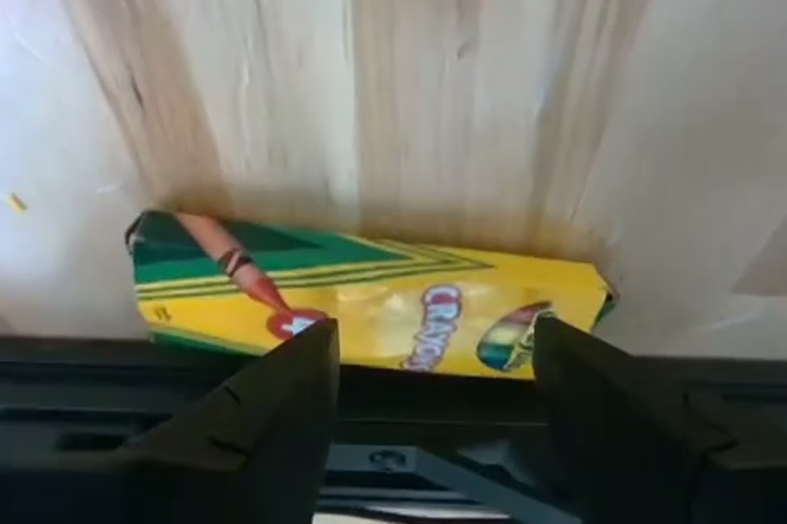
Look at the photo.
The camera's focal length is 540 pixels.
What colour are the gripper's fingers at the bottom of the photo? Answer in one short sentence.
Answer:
The gripper's fingers are black.
Report the depth value at the crayon box at (372, 298). Round it.
Answer:
0.11 meters or so.
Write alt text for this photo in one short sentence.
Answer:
A robot gripper's two fingers are positioned at a Crayola crayon box on a wooden surface.
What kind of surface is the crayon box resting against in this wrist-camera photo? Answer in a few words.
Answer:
A light wooden surface.
